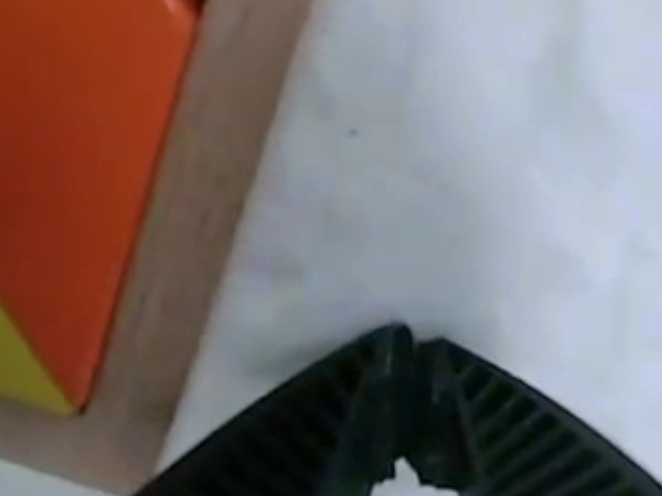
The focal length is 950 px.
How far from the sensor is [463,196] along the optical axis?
0.110 meters

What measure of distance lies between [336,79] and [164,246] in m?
0.028

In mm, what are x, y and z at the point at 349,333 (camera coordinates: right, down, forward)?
(2, 11, 120)

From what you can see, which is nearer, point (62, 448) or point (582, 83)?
point (582, 83)

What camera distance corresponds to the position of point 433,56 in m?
0.104

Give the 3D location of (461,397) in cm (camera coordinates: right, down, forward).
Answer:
(1.4, 1.7, 10.6)

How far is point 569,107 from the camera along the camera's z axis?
10.3cm

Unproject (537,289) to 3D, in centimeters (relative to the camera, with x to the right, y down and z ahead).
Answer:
(2.5, 0.5, 11.2)

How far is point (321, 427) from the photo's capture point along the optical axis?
10.6 centimetres

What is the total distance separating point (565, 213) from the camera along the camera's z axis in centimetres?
10.8

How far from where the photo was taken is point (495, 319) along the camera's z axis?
0.115 m

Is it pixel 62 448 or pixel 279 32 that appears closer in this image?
pixel 279 32

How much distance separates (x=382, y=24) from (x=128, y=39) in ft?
0.087

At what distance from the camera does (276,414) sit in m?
0.106

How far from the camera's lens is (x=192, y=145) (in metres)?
0.109

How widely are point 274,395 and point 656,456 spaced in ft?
0.164

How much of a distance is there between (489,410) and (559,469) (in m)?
0.012

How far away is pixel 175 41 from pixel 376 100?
0.022m

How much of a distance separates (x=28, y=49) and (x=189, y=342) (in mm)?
38

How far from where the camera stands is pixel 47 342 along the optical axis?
12.1 centimetres
